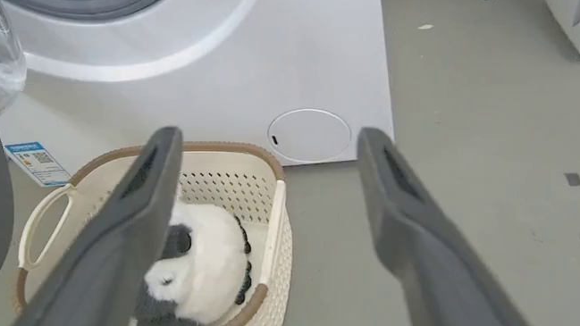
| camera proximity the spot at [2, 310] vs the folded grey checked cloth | No folded grey checked cloth visible. |
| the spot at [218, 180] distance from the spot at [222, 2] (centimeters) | 23.7 |
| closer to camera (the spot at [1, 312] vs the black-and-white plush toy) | black-and-white plush toy |
